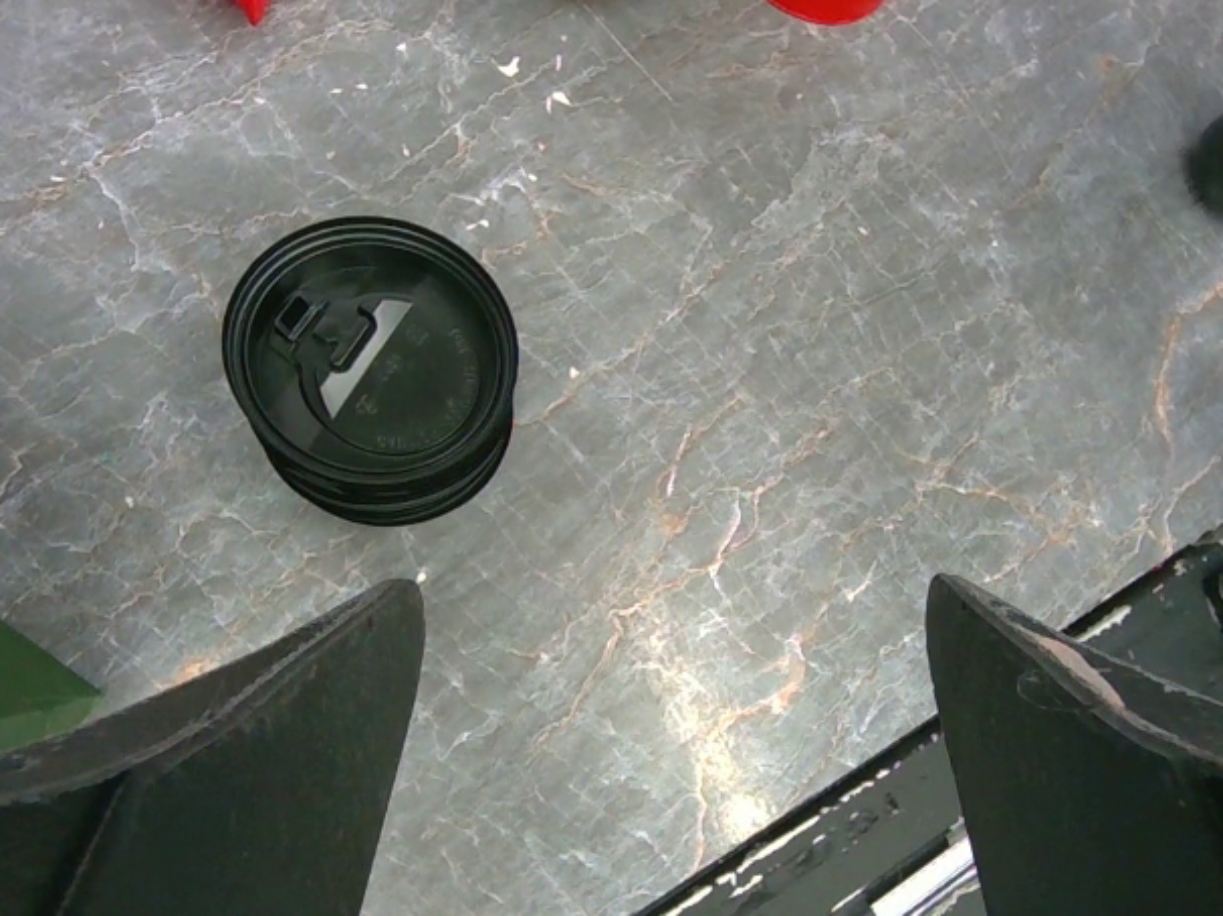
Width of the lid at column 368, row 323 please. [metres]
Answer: 0.091 metres
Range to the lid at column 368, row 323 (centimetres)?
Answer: 29.6 centimetres
